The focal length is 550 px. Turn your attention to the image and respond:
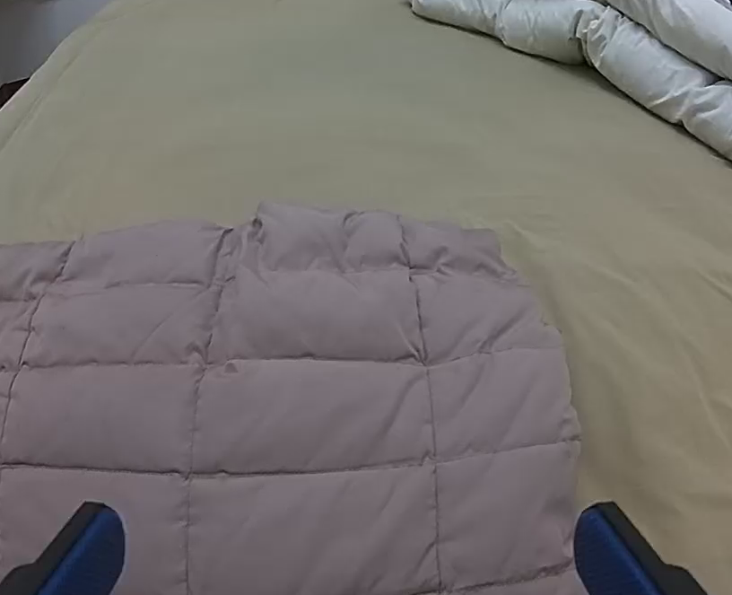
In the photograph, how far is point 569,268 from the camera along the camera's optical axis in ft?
1.51

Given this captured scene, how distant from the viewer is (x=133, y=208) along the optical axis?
55.6cm

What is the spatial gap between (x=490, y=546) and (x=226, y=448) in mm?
173

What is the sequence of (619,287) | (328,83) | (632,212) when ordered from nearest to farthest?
(619,287) → (632,212) → (328,83)

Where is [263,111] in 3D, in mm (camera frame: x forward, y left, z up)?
(712, 137, 254)

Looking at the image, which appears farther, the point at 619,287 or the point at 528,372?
the point at 619,287

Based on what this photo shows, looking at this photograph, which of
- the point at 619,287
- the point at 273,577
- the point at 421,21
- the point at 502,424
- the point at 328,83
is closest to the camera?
the point at 273,577

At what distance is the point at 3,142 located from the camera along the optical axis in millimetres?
706

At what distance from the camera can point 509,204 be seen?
547 mm

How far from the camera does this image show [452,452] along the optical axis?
1.084ft

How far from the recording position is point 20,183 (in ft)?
2.01

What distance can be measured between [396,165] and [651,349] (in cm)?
34.2

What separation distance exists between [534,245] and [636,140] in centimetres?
34.1

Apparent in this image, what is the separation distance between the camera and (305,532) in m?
0.30

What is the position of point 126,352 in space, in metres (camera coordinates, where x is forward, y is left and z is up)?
(0.383, 0.179, -0.039)

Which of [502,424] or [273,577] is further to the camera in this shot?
[502,424]

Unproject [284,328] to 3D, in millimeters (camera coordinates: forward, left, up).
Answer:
(400, 59, -23)

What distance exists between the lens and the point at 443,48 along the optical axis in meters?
0.90

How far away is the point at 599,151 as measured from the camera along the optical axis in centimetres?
65.1

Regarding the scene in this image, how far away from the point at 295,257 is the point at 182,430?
175 millimetres

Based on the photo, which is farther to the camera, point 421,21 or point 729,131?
point 421,21

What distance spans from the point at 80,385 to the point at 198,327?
0.330ft

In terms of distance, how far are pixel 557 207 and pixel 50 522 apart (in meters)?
0.53
